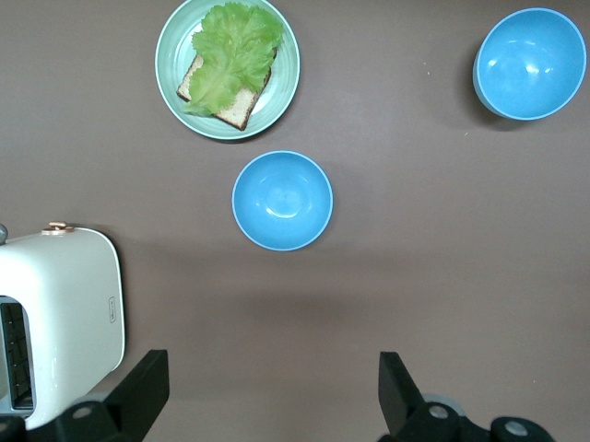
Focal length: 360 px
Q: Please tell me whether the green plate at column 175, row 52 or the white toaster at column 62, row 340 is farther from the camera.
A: the green plate
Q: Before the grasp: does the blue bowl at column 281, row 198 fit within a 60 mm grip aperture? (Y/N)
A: N
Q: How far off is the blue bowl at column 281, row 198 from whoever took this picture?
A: 51.9 cm
